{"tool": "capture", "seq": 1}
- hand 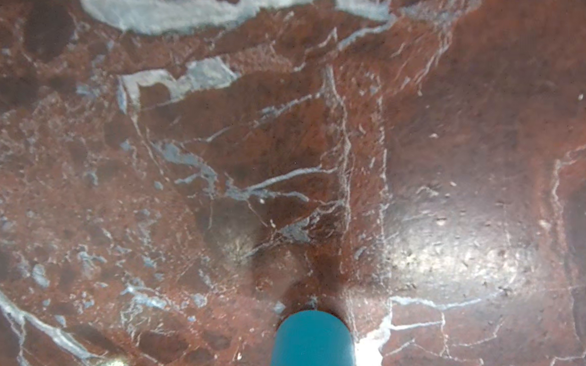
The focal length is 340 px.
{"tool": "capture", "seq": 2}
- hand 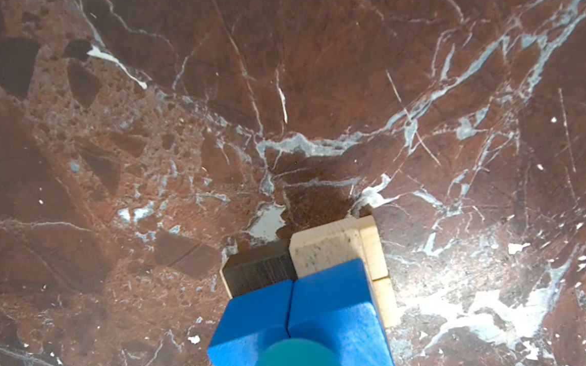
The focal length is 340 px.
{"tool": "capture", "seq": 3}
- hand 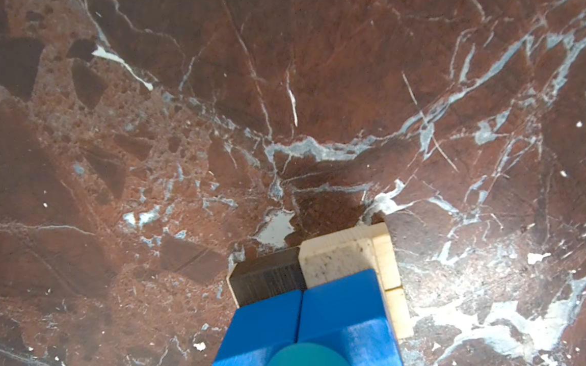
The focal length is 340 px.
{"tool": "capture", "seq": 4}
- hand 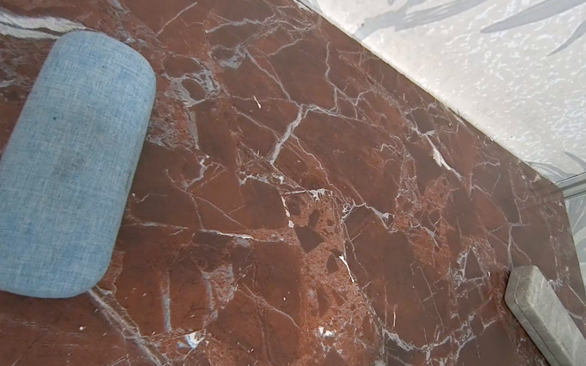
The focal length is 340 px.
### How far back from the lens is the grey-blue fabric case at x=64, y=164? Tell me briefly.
Depth: 0.192 m.

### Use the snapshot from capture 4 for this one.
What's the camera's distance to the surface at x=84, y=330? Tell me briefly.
0.198 m from the camera.

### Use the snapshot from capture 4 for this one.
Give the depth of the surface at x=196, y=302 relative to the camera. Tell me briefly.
It's about 0.237 m away.

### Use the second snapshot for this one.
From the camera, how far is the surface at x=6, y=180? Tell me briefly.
Approximately 0.175 m.

